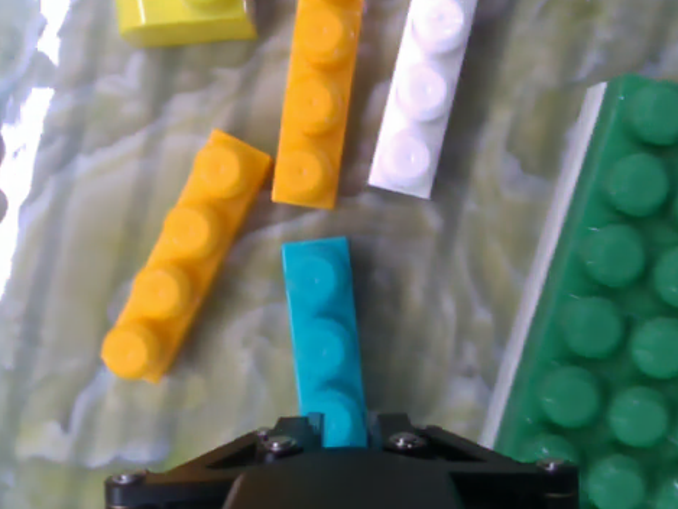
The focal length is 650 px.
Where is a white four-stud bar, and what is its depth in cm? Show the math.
Pixel: (441, 13)
Edges: (391, 80), (453, 95)
Size in pixels = sqrt((453 - 391)^2 + (95 - 80)^2) = 64 px
Real size: about 3.0 cm
Distance = focal length * real size / size in pixels = 650 * 3.0 / 64 = 30.5 cm
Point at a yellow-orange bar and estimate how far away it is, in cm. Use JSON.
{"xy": [328, 18], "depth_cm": 29.8}
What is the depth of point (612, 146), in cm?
28.6
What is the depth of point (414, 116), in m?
0.305
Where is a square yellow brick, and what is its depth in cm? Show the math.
Pixel: (168, 18)
Edges: (119, 18), (252, 18)
Size in pixels = 252 - 119 = 133 px
Real size: about 6.2 cm
Distance = focal length * real size / size in pixels = 650 * 6.2 / 133 = 30.3 cm
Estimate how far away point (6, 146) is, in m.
0.339
